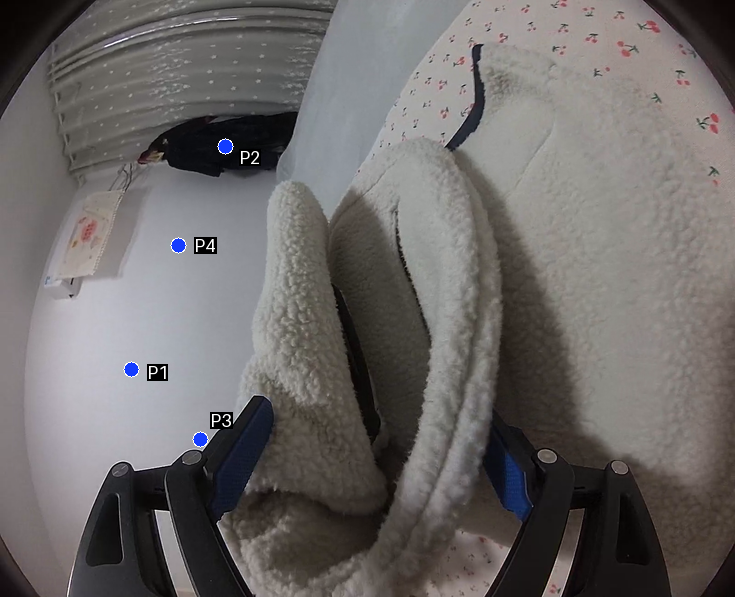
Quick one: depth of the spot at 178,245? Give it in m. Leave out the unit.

1.56

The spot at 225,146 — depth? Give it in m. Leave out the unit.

1.57

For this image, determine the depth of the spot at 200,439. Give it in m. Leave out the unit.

1.21

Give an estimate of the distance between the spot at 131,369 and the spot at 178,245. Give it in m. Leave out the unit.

0.87

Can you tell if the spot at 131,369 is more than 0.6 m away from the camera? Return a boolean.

true

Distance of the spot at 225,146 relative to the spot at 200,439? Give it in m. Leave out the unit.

1.91

